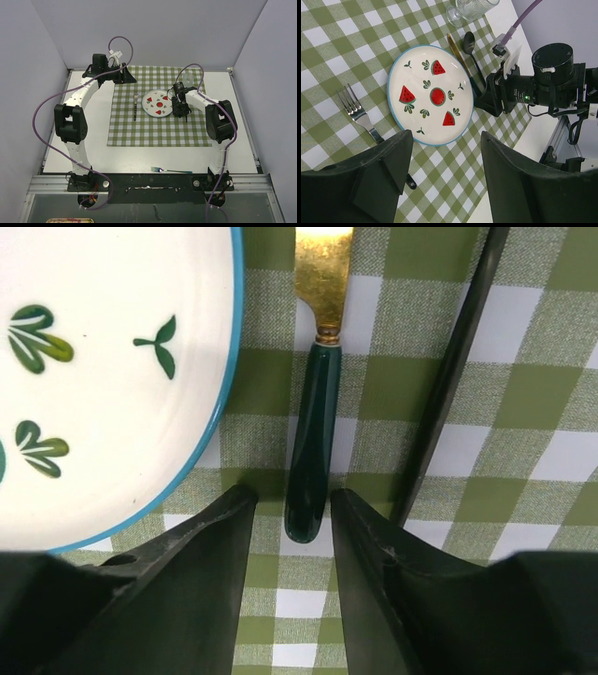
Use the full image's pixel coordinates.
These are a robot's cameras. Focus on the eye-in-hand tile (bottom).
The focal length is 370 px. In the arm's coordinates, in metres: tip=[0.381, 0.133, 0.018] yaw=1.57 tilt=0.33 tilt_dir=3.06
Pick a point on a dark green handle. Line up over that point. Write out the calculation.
Dark green handle: at (312, 428)
Where the gripper would land: (290, 494)
Offset right in the image ~ 0.008 m
Offset up in the image ~ 0.033 m
Image right, in the arm's axes = (cos(yaw), sin(yaw)) = (cos(1.57), sin(1.57)) = (0.001, 1.000)
Image up, in the arm's axes = (-sin(yaw), cos(yaw)) = (-1.000, 0.001)
Move = offset right * image right + offset up * image up = 0.008 * (0.001, 1.000) + 0.033 * (-1.000, 0.001) = (-0.033, 0.008) m
Target = tip + move = (0.381, 0.133) + (-0.033, 0.008) = (0.348, 0.141) m
Length of the move = sqrt((-0.033)**2 + 0.008**2) = 0.034 m
Lined up to begin with (within 0.02 m)? 0.034 >= 0.02, so no
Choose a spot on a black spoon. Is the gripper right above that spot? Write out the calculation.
Black spoon: at (448, 381)
Where the gripper would land: (290, 494)
Offset right in the image ~ 0.052 m
Offset up in the image ~ 0.050 m
Image right, in the arm's axes = (cos(yaw), sin(yaw)) = (cos(1.57), sin(1.57)) = (0.001, 1.000)
Image up, in the arm's axes = (-sin(yaw), cos(yaw)) = (-1.000, 0.001)
Move = offset right * image right + offset up * image up = 0.052 * (0.001, 1.000) + 0.050 * (-1.000, 0.001) = (-0.050, 0.052) m
Target = tip + move = (0.381, 0.133) + (-0.050, 0.052) = (0.331, 0.185) m
Length of the move = sqrt((-0.050)**2 + 0.052**2) = 0.072 m
Lined up (within 0.02 m)? 0.072 >= 0.02, so no
